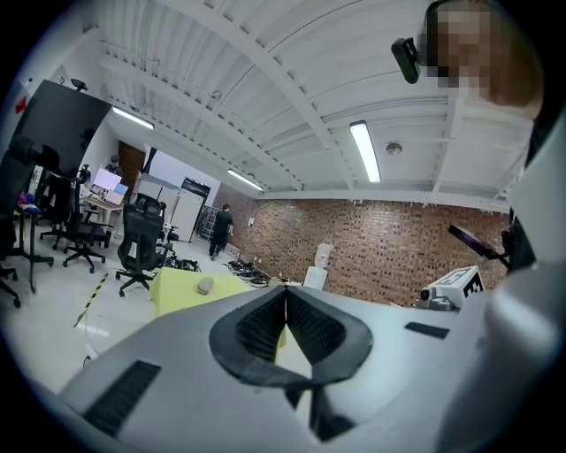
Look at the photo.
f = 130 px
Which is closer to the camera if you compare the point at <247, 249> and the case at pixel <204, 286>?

The case at pixel <204, 286>, I think.

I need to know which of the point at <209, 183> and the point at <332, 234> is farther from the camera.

The point at <209, 183> sits farther back.

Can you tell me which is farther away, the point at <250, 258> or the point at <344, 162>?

The point at <250, 258> is farther.

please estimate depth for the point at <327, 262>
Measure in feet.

9 ft, roughly.

